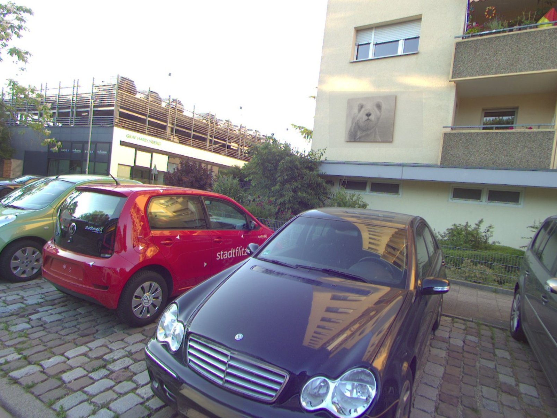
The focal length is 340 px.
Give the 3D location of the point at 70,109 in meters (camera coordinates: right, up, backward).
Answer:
(-22.33, 10.24, -36.78)

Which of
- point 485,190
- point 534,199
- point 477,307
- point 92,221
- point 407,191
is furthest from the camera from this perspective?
point 407,191

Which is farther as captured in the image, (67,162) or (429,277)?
(67,162)

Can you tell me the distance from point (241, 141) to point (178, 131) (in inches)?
288

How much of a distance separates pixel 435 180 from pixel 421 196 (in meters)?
1.05

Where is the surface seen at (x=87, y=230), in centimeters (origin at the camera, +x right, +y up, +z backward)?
(-202, -22, -360)

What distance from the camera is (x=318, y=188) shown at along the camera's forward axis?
41.5 feet

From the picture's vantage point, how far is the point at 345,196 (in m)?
11.0

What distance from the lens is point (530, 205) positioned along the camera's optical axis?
33.4 feet

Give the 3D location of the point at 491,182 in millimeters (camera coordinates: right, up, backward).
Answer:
(6135, 730, -10063)

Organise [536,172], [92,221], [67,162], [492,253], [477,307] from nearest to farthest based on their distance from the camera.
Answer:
[92,221]
[477,307]
[492,253]
[536,172]
[67,162]

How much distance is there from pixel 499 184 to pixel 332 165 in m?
5.22

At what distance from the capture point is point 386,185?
1254cm

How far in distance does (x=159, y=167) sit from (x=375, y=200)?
78.9 feet

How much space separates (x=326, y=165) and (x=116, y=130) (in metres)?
21.4

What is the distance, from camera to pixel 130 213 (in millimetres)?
3596

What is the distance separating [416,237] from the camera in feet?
10.6

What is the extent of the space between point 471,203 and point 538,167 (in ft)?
6.34

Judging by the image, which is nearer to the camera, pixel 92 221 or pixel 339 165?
pixel 92 221

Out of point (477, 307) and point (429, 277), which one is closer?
point (429, 277)

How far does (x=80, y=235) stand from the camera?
12.1 feet

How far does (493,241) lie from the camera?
34.8 ft

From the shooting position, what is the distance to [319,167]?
13.1 meters
